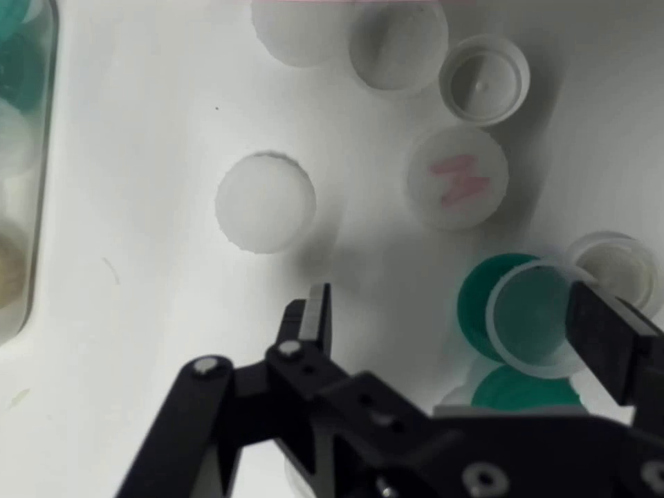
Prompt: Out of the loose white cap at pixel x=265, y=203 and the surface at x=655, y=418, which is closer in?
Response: the surface at x=655, y=418

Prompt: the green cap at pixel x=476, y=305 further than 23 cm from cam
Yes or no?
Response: no

